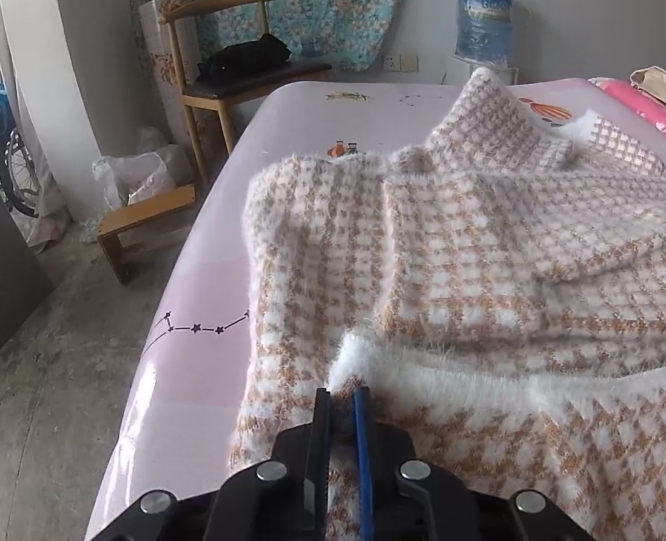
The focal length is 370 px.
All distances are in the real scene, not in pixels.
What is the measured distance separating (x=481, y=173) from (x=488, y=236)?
5.6 centimetres

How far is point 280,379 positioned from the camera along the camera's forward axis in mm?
130

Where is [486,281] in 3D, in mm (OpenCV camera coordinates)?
(66, 4, 151)

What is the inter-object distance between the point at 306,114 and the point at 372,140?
119 mm

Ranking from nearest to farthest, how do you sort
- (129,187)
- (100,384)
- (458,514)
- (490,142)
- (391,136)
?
(458,514), (490,142), (391,136), (100,384), (129,187)

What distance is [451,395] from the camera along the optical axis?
0.389ft

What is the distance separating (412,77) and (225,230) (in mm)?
1708

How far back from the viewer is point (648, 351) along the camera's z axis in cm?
12.3

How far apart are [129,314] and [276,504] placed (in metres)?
0.981

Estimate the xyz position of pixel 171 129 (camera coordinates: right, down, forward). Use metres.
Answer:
(-0.714, -0.642, 1.472)

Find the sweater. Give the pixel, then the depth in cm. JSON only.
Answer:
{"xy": [551, 238], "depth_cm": 17.3}

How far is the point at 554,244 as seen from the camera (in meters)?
0.170

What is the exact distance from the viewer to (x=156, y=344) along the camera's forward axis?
0.603ft

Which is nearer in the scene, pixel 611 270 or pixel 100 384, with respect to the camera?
pixel 611 270

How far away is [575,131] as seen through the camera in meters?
0.334

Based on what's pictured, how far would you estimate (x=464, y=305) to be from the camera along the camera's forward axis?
14.3 centimetres

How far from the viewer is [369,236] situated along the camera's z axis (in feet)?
0.655

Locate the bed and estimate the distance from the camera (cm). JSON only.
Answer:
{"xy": [218, 262], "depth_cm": 22.4}

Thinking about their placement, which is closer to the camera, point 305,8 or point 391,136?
point 391,136
